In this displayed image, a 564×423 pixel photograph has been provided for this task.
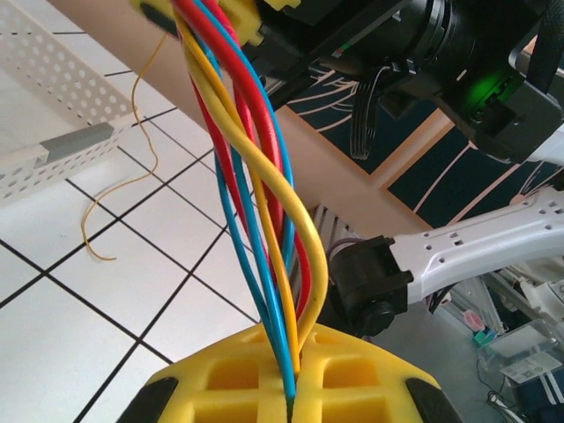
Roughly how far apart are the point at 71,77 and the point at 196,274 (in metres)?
0.28

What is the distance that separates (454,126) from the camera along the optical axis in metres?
0.59

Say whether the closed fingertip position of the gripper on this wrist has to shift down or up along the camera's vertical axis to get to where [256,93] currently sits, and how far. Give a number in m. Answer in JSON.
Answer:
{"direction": "up", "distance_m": 0.056}

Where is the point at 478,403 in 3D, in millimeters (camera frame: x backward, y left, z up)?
(-575, -331, -316)

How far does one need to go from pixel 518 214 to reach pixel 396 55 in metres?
0.29

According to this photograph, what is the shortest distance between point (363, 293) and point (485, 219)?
0.15 m

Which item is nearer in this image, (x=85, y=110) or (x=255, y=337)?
(x=255, y=337)

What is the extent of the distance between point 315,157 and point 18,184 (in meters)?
0.49

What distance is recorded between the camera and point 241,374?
73mm

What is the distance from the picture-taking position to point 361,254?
0.38 m

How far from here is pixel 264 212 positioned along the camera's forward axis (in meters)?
0.07

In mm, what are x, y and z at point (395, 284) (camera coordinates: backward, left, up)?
(-346, -114, -70)

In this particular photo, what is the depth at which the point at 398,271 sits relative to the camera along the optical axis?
1.165 ft

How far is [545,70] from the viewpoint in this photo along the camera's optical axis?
18.8cm

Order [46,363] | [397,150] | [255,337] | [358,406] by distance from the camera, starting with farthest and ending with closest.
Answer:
[397,150] → [46,363] → [255,337] → [358,406]

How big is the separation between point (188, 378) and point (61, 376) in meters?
0.26

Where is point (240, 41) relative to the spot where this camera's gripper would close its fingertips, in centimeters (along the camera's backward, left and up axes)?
(-2.8, 1.6, 9.4)

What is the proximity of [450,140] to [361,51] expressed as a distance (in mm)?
533

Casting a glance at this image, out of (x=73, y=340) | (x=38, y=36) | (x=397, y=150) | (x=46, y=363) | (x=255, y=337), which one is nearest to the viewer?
(x=255, y=337)

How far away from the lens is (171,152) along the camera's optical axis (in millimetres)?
525

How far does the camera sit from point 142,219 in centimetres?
40.4

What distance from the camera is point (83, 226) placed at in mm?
352

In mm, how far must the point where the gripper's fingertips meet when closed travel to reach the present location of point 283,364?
29

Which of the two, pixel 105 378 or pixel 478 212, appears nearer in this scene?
pixel 105 378

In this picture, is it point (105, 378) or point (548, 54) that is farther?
point (105, 378)

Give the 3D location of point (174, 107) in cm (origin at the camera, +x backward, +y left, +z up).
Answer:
(-61.6, 18.8, 18.7)

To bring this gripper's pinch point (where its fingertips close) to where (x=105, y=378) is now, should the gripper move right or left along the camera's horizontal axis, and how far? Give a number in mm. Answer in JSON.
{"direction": "left", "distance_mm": 140}
